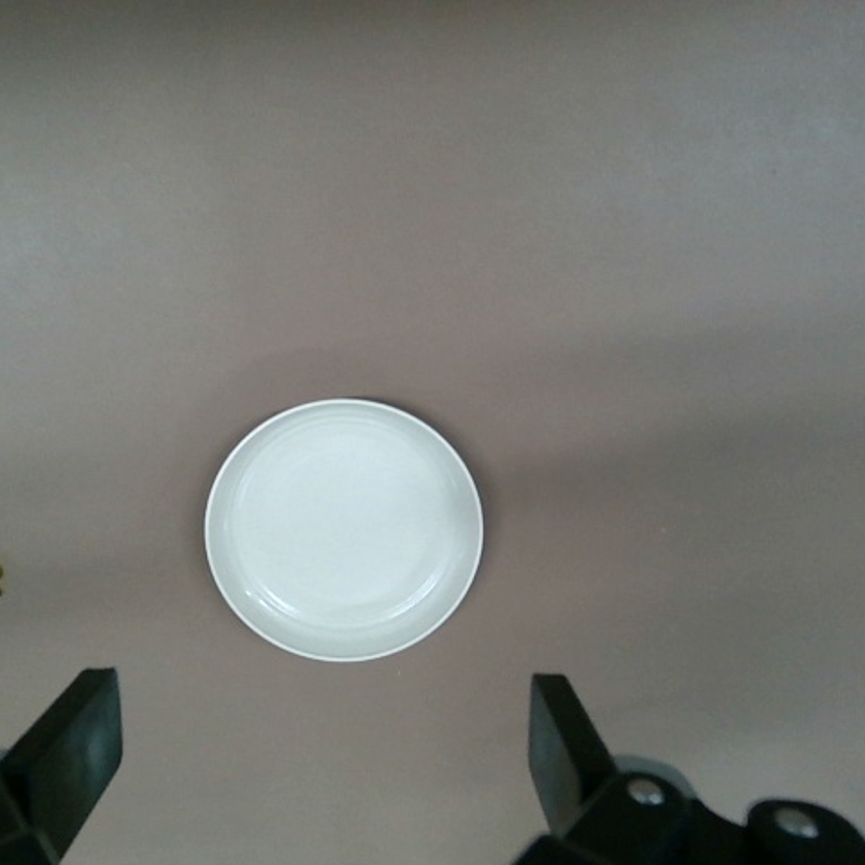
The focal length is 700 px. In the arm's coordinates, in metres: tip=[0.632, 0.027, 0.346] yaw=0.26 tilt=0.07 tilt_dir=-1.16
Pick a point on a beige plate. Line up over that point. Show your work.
Beige plate: at (341, 530)
Going straight down, the gripper lands at: (352, 430)
Offset right in the picture ≈ -0.009 m
Offset up in the picture ≈ -0.076 m
Picture right, in the arm's axes = (cos(yaw), sin(yaw)) = (cos(0.26), sin(0.26)) = (0.966, 0.257)
Picture up, in the arm's axes = (-sin(yaw), cos(yaw)) = (-0.257, 0.966)
Move = offset right · picture right + offset up · picture up = -0.009 · (0.966, 0.257) + (-0.076) · (-0.257, 0.966) = (0.011, -0.076) m
New position = tip + move = (0.632, 0.027) + (0.011, -0.076) = (0.643, -0.049) m
Distance to move = √(0.011² + (-0.076)²) = 0.077 m
Already lined up (within 0.02 m)? 0.077 ≥ 0.02, so no
